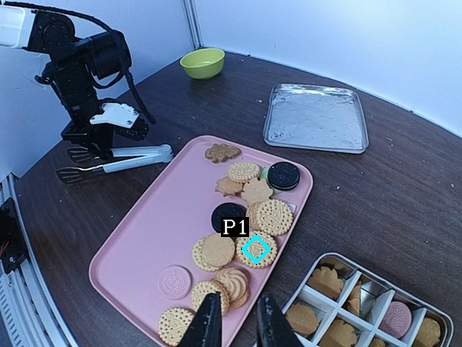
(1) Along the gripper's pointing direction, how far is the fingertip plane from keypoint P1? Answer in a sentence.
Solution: The axial distance from the jaws to keypoint P1 is 15.5 cm.
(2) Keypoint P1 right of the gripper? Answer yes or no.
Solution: Yes
